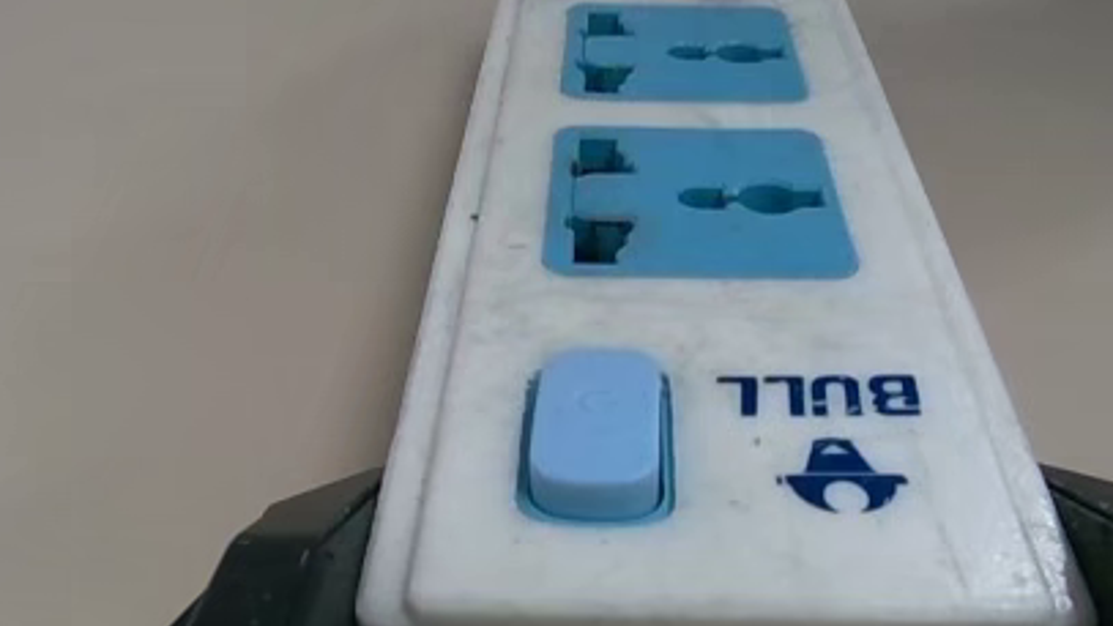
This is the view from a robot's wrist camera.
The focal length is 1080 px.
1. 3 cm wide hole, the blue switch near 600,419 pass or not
Yes.
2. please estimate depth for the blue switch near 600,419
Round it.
9 cm.
